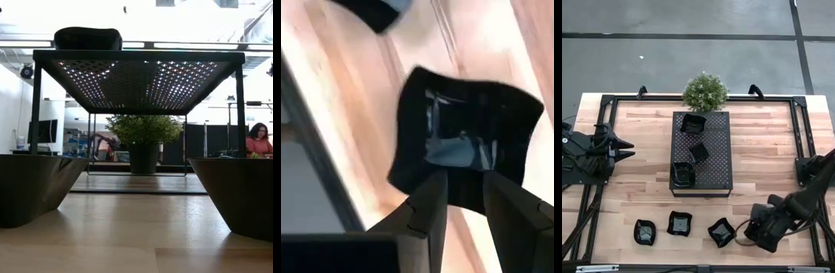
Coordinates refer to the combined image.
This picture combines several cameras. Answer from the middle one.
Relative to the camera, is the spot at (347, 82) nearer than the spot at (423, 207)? No.
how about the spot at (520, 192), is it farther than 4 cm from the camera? Yes.
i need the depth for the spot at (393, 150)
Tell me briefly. About 20.8 cm from the camera.
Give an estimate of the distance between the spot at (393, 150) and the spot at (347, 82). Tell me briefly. About 6.8 cm, straight-line.
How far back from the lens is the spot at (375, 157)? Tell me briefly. 21.5 cm, roughly.
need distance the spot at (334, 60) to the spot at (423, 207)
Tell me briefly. roughly 17.5 cm
